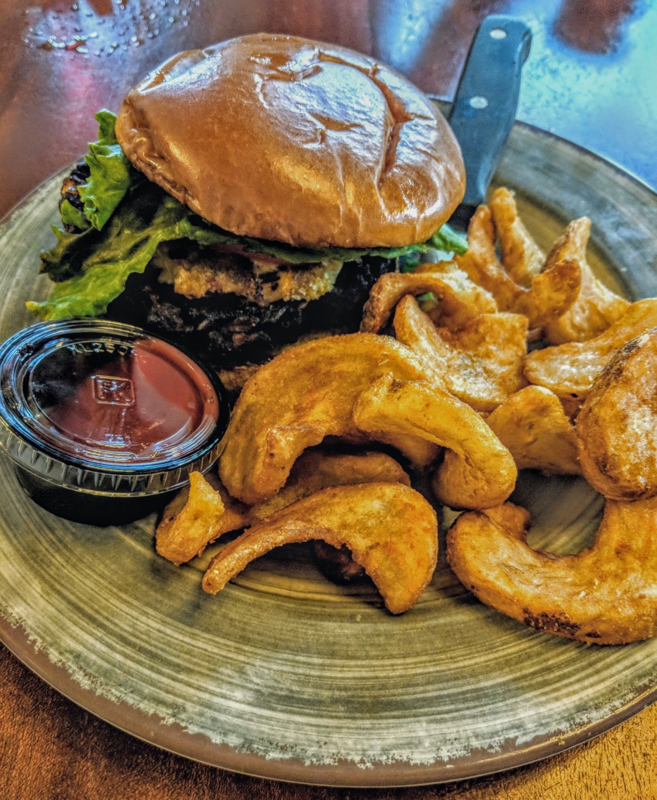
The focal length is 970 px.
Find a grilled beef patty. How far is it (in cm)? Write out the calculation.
Position in the image: (242, 316)
Edges: (110, 316), (393, 270)
Span in the image = sqrt((393 - 110)**2 + (316 - 270)**2) = 287 px
Real span ~ 9.0 cm
Distance = focal length * real span / span in the image = 970 * 9.0 / 287 = 30.4 cm
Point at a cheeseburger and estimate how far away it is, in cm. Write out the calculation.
Position in the image: (252, 197)
Edges: (28, 305), (447, 129)
Span in the image = sqrt((447 - 28)**2 + (305 - 129)**2) = 454 px
Real span ~ 13.7 cm
Distance = focal length * real span / span in the image = 970 * 13.7 / 454 = 29.3 cm
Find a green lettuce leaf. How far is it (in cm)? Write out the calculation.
Position in the image: (148, 225)
Edges: (55, 235), (465, 242)
Span in the image = sqrt((465 - 55)**2 + (242 - 235)**2) = 410 px
Real span ~ 12.5 cm
Distance = focal length * real span / span in the image = 970 * 12.5 / 410 = 29.6 cm
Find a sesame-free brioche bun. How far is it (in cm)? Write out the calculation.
Position in the image: (296, 144)
Edges: (123, 105), (464, 180)
Span in the image = sqrt((464 - 123)**2 + (180 - 105)**2) = 349 px
Real span ~ 10.1 cm
Distance = focal length * real span / span in the image = 970 * 10.1 / 349 = 28.1 cm
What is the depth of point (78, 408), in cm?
26.0
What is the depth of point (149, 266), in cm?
29.9
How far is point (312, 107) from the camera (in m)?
0.283
